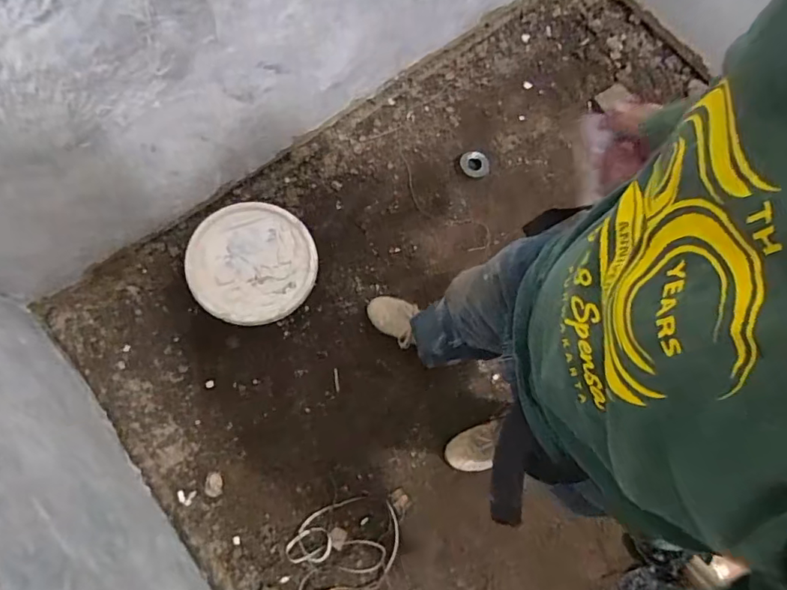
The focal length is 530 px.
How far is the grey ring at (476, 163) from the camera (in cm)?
157.1
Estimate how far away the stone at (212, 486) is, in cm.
128.4
